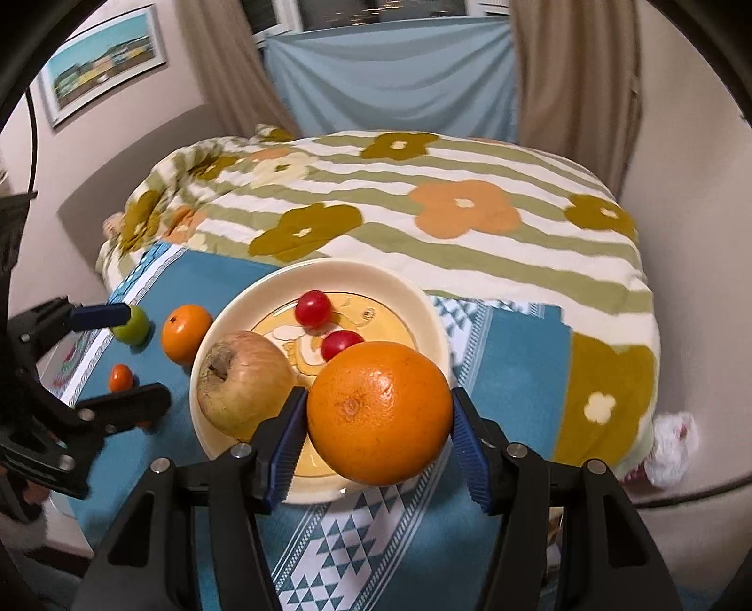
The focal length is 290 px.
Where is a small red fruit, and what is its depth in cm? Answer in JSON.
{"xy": [335, 342], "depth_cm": 20.5}
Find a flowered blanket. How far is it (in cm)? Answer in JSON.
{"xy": [479, 219], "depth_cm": 60.9}
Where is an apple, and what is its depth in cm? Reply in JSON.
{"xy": [134, 332], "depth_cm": 25.5}
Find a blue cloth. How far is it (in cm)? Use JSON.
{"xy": [364, 77], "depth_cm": 104.2}
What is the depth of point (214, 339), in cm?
22.1
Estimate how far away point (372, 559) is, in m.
0.13
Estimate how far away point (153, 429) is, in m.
0.20
